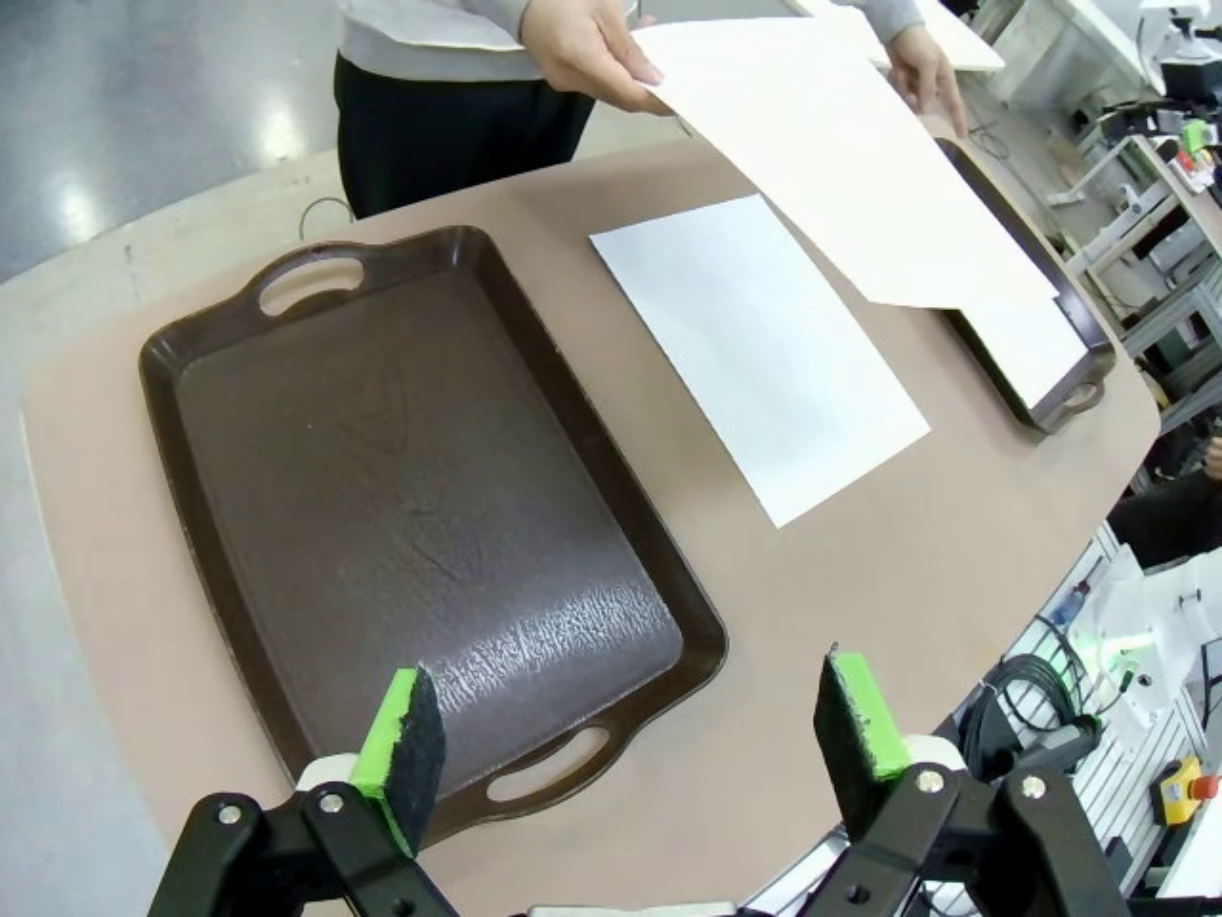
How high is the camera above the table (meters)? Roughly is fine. 0.45 m
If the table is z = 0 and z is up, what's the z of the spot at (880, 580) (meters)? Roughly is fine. 0.00 m
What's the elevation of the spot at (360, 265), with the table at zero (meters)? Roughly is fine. 0.02 m
